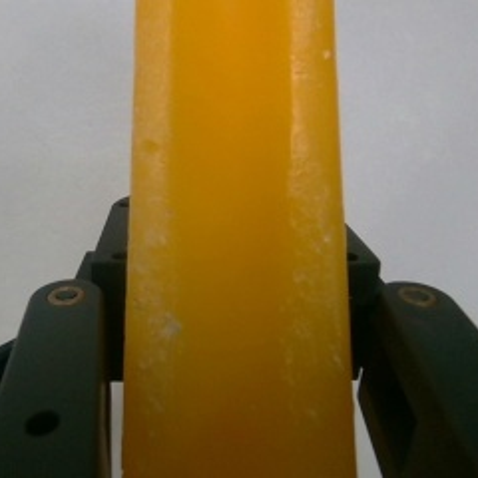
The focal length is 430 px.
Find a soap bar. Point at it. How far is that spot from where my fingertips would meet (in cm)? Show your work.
Where the fingertips would meet: at (208, 220), depth ≈ 10.8 cm
Soap bar: at (239, 407), depth ≈ 6.8 cm
Ahead = object depth - fingertip depth = 6.8 - 10.8 = -4.0 cm
Right of the fingertips ≈ 0.3 cm
Down from the fingertips ≈ 3.1 cm
Total distance = √(ahead² + right² + down²) = √((-4.0)² + 0.3² + 3.1²) = 5.1 cm
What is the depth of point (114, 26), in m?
0.18
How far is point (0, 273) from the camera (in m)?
0.16
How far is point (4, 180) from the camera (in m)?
0.17
